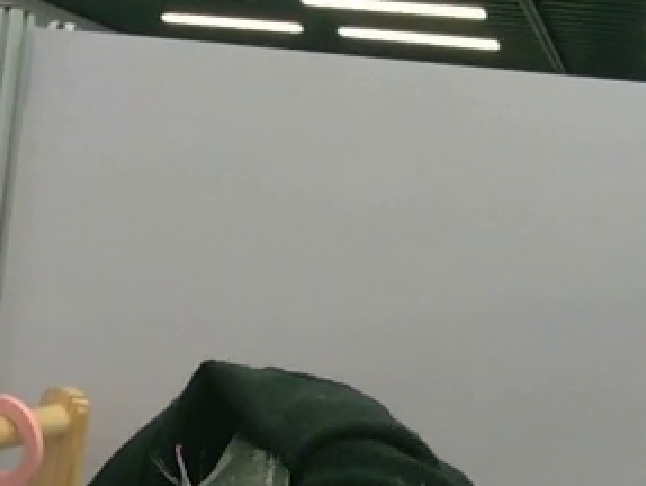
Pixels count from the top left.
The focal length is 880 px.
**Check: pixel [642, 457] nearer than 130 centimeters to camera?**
Yes.

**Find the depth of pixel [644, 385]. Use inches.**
That's 30.4 inches.

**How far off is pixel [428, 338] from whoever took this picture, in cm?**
Around 83.2 centimeters.

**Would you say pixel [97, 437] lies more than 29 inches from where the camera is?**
Yes.

